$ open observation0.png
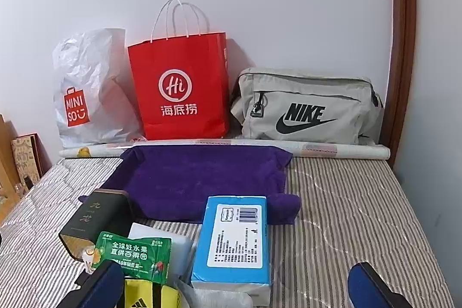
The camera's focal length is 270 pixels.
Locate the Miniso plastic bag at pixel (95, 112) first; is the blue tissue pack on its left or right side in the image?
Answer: Right
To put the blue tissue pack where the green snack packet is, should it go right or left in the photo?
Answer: Left
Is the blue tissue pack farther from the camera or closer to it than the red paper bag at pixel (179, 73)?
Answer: Closer
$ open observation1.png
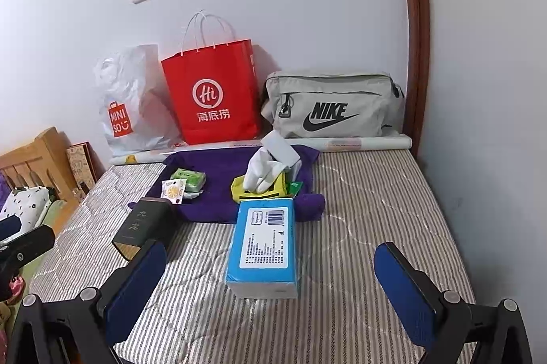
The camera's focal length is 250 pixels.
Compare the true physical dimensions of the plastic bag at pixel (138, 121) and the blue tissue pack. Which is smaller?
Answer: The blue tissue pack
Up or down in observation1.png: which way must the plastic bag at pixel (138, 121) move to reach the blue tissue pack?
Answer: Down
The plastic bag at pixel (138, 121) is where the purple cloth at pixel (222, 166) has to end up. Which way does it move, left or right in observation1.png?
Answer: Left
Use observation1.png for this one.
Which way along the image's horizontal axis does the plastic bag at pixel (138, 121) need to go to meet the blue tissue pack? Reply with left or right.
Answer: Right
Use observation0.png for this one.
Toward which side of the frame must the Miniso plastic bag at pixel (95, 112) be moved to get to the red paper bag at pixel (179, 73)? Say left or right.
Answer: Right
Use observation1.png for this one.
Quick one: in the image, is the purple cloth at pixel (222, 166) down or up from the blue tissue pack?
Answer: Up
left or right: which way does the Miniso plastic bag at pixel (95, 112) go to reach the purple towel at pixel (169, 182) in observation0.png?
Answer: Right
